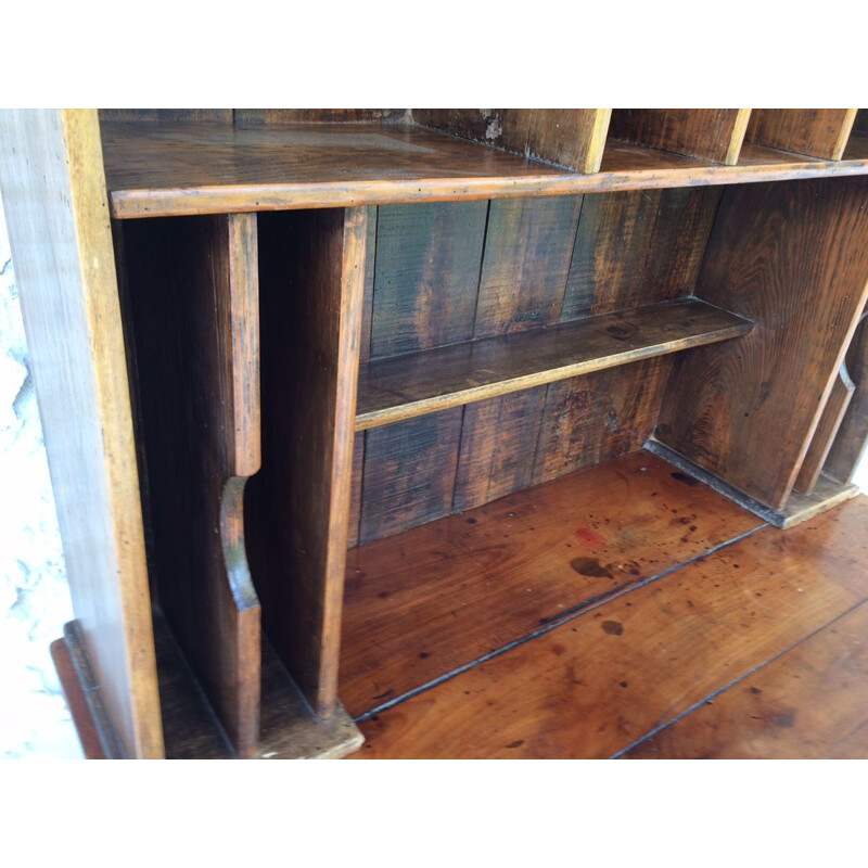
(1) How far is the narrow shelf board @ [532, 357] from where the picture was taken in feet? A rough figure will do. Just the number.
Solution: 4
